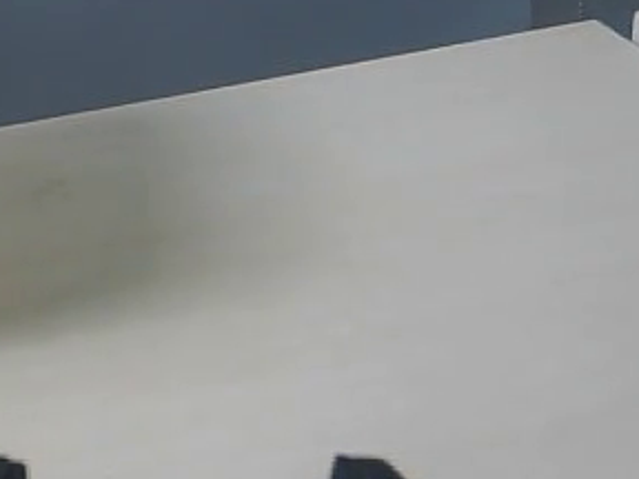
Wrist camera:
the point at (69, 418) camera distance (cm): 42.3
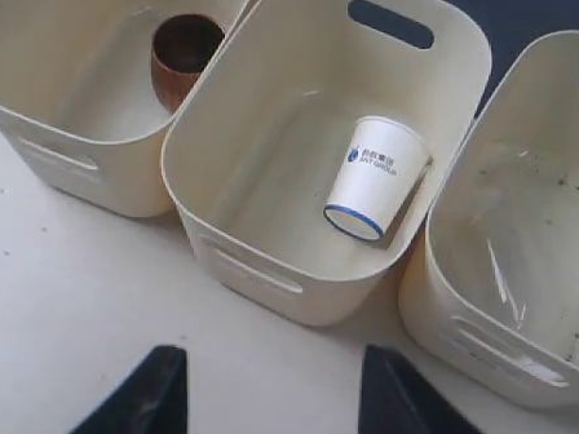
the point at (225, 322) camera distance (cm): 52.2
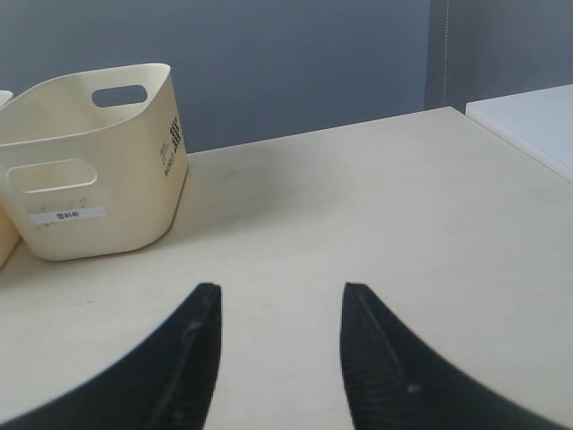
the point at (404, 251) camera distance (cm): 42.1
